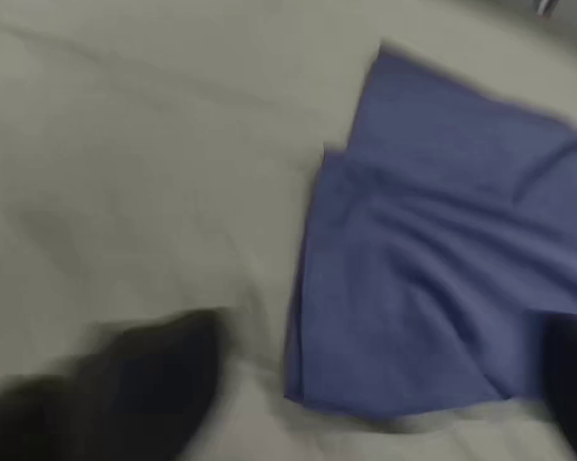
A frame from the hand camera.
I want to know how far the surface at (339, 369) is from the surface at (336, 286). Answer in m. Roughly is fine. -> 0.05 m.
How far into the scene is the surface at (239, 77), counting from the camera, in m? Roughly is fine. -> 0.29 m.
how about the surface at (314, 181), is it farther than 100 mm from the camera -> Yes.
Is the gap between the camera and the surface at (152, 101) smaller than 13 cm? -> No.
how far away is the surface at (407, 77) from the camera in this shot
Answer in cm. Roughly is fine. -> 30 cm.
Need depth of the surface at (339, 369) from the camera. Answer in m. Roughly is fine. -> 0.18 m.
